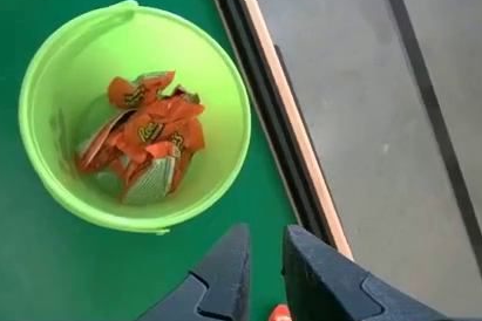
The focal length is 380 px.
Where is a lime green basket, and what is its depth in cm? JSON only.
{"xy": [127, 39], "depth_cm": 28.1}
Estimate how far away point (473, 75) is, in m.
1.65
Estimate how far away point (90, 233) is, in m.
0.34
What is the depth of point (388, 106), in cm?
149.0
